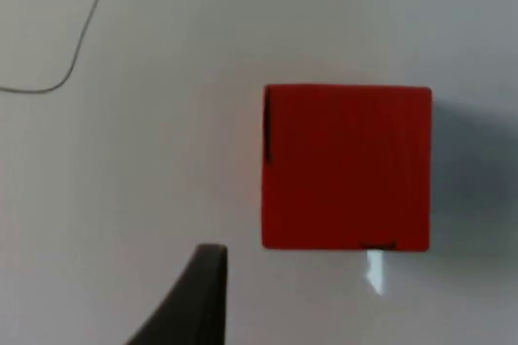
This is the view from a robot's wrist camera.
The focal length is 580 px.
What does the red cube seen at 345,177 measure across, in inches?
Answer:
1.9 inches.
